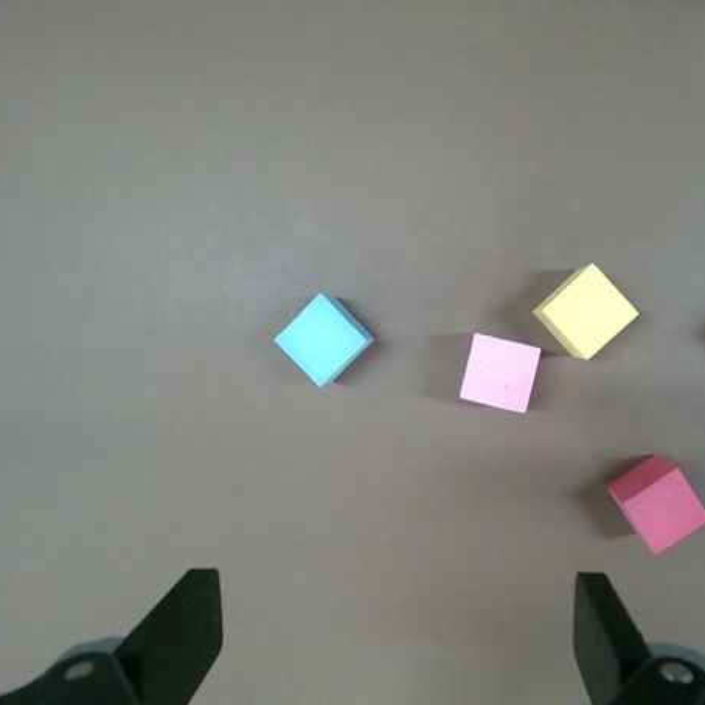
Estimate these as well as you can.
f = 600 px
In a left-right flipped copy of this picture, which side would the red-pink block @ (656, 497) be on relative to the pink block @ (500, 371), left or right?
left
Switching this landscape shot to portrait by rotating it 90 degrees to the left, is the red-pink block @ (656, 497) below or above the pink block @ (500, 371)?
above
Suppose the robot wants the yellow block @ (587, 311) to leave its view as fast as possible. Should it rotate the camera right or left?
left
